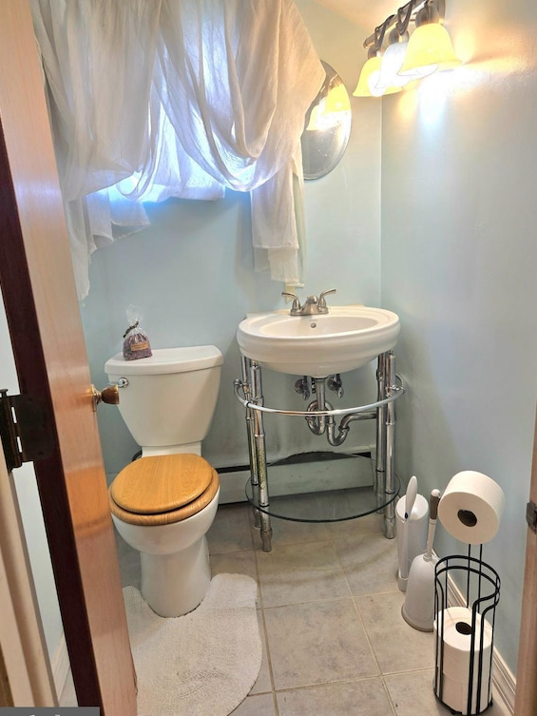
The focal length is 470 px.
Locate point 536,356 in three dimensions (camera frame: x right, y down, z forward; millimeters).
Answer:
(597, -5, 1037)

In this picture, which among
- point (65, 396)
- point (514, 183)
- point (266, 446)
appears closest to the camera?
point (65, 396)

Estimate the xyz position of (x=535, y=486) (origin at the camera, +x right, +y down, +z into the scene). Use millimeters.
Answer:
(414, 198, 726)

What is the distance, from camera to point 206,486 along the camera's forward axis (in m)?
1.52

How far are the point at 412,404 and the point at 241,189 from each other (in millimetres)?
1045

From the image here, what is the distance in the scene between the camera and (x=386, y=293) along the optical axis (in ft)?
6.46

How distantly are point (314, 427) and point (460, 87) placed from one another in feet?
4.11

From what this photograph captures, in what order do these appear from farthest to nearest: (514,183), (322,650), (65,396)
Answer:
(322,650)
(514,183)
(65,396)

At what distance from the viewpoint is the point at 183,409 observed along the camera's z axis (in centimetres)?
185

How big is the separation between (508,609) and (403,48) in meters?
1.61

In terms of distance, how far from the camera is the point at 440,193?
141 centimetres

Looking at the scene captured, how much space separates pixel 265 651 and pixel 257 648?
3 centimetres

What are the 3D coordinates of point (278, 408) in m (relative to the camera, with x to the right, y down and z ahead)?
(0.04, 0.23, 2.13)

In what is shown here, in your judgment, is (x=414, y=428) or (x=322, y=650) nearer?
(x=322, y=650)

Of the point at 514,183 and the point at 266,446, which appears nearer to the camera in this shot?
the point at 514,183

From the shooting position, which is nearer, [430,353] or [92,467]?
[92,467]

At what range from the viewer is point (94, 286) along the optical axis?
1883 mm

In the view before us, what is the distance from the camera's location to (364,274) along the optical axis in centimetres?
200

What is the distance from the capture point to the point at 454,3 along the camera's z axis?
4.04 feet

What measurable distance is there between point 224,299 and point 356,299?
0.57 m

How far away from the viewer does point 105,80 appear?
1541mm

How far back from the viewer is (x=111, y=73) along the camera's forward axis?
1.54 m

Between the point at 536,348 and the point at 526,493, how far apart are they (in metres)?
0.35
